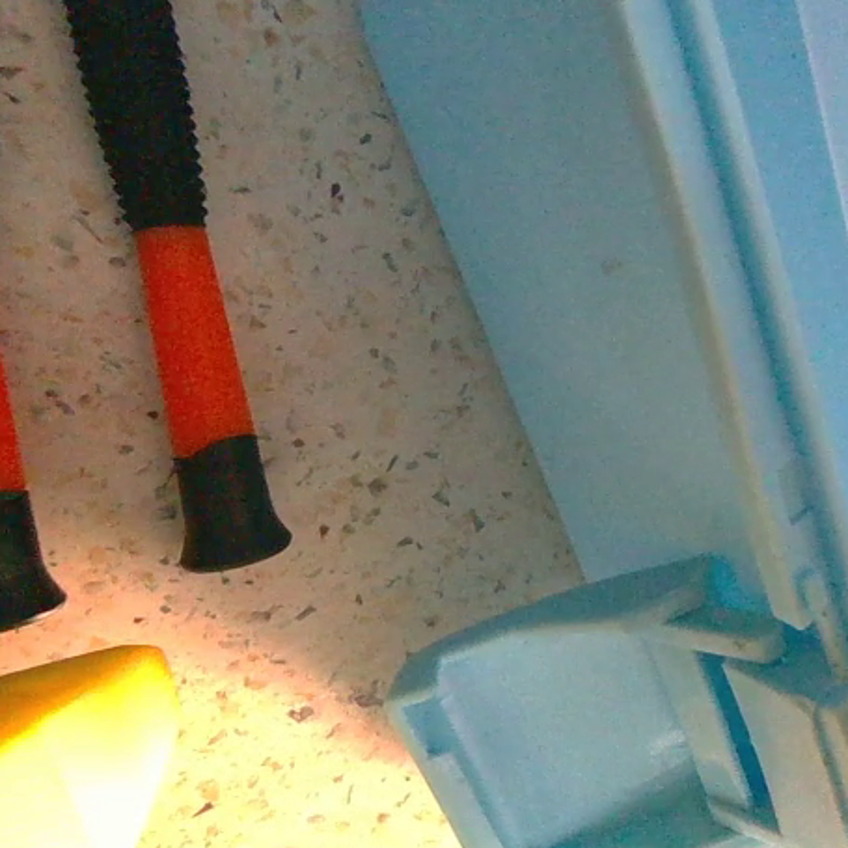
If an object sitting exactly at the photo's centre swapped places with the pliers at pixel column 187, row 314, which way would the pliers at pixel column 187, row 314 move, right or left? right
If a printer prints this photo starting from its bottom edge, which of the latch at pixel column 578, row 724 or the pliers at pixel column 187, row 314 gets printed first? the latch
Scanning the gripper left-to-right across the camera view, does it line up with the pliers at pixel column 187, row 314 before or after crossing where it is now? before
